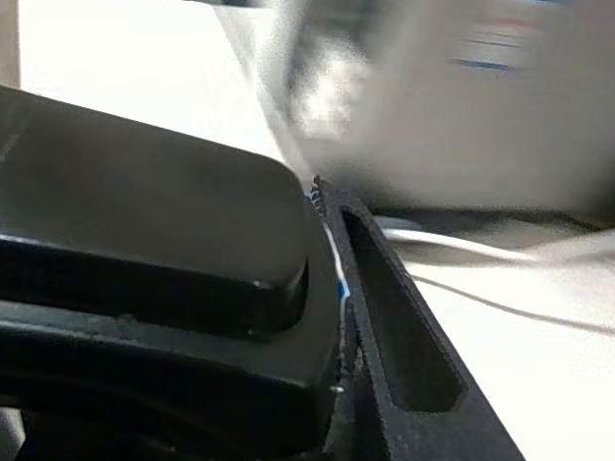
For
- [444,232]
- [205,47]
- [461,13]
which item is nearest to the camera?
[461,13]

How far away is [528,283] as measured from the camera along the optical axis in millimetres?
654

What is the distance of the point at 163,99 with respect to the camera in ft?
2.24

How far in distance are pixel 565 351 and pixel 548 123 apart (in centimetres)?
19.8

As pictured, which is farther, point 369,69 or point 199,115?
point 199,115

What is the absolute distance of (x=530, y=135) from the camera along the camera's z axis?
58.8 centimetres

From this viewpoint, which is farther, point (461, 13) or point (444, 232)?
point (444, 232)

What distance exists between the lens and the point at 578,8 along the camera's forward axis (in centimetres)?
49.6

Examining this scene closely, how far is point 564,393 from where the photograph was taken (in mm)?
558

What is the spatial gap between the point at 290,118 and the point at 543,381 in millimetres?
310

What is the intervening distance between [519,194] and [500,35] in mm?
203

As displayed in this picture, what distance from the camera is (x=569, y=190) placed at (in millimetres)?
678

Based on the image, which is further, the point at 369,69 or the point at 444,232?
the point at 444,232

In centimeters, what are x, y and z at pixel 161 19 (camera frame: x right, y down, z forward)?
(-18.9, -27.5, 80.7)

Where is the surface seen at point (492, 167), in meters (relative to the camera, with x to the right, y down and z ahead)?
(0.161, -0.056, 0.604)

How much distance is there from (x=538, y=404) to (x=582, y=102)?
0.25 m

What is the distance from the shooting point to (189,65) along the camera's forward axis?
749 mm

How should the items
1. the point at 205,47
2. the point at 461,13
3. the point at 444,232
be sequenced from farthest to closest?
the point at 205,47, the point at 444,232, the point at 461,13

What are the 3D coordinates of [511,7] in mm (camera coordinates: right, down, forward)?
(139, -156, 475)

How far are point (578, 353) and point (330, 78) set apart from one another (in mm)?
323

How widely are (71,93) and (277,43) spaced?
23.9cm

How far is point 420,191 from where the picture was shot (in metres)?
0.60

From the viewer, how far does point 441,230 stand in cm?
62.1
